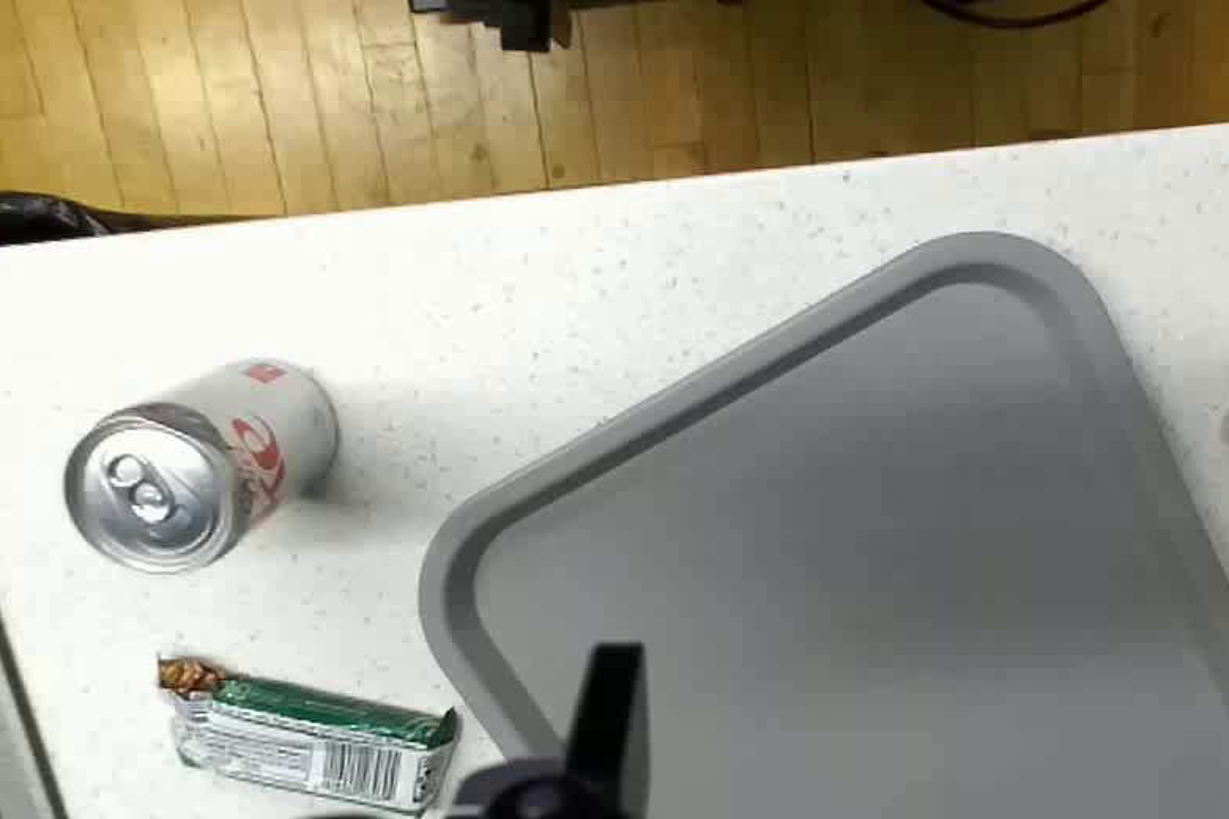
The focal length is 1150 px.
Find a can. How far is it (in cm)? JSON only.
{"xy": [186, 466], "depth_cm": 37.0}
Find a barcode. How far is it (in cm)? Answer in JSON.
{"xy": [361, 766], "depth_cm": 49.8}
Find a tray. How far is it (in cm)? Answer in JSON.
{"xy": [879, 529], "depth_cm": 48.4}
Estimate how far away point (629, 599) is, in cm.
49.3
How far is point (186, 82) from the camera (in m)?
1.255
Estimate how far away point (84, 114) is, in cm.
126.4
